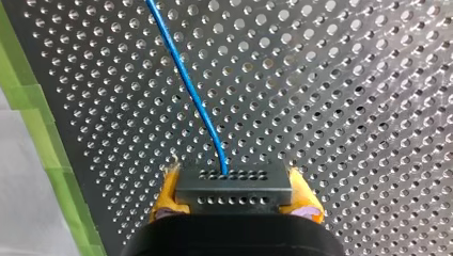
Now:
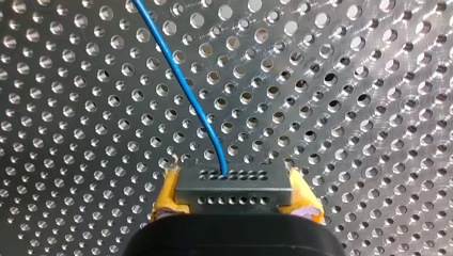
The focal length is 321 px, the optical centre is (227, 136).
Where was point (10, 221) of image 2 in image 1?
[114, 219]
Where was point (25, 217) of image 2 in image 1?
[126, 217]
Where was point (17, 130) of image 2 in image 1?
[134, 159]
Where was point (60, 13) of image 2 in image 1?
[180, 90]
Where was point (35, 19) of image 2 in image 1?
[162, 92]
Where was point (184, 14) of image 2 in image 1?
[265, 98]
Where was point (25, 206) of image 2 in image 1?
[128, 210]
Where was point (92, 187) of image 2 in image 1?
hidden
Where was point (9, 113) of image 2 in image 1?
[130, 148]
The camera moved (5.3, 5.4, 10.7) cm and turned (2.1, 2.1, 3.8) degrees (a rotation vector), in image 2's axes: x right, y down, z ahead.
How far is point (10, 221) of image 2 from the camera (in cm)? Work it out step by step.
In image 1: (114, 219)
Lens distortion: small
Corrected for the turn = (114, 219) rotated by (-2.1, -2.1, -3.8) degrees = (106, 241)
Parallax in x = 106 − 10 = 96 px
Pixels from centre = 106 − 227 = -121 px
Depth = (focal length × move right − pixels from centre × move ahead) ÷ parallax = (321 × 5.3 − (-121) × 10.7) ÷ 96 = (1701.3 − (-1294.7)) ÷ 96 = 2996 ÷ 96 = 31.2 cm
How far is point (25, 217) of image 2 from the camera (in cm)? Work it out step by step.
In image 1: (126, 217)
Lens distortion: small
Corrected for the turn = (126, 217) rotated by (-2.1, -2.1, -3.8) degrees = (118, 238)
Parallax in x = 118 − 25 = 93 px
Pixels from centre = 118 − 227 = -109 px
Depth = (focal length × move right − pixels from centre × move ahead) ÷ parallax = (321 × 5.3 − (-109) × 10.7) ÷ 93 = (1701.3 − (-1166.3)) ÷ 93 = 2867.6 ÷ 93 = 30.8 cm
